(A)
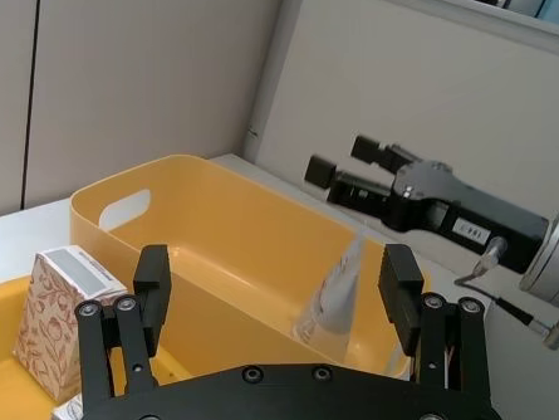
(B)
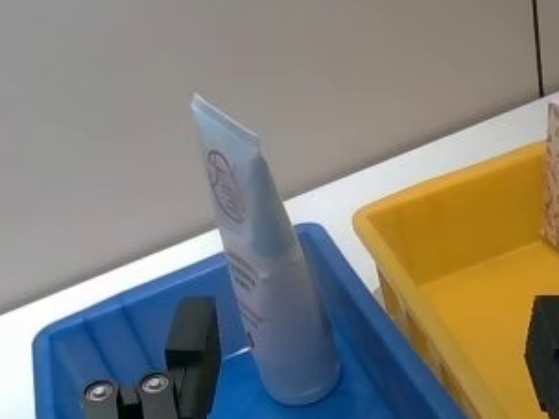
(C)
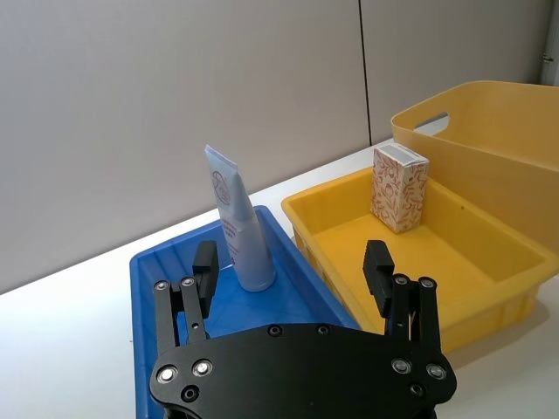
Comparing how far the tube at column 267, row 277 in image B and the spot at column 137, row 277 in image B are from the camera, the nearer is the tube at column 267, row 277 in image B.
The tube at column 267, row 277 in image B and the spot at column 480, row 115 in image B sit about 0.360 meters from each other.
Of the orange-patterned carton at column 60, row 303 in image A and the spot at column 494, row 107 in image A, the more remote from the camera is the spot at column 494, row 107 in image A.
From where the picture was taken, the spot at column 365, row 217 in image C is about 0.453 meters away.
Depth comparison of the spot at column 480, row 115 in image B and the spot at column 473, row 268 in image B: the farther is the spot at column 480, row 115 in image B.
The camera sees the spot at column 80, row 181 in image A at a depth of 0.619 meters.
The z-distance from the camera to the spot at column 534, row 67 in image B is 0.614 meters.
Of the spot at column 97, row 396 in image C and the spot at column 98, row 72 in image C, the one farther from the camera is the spot at column 98, row 72 in image C.
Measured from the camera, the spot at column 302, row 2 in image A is 0.729 meters away.
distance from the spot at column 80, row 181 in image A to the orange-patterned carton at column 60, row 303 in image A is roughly 0.308 meters
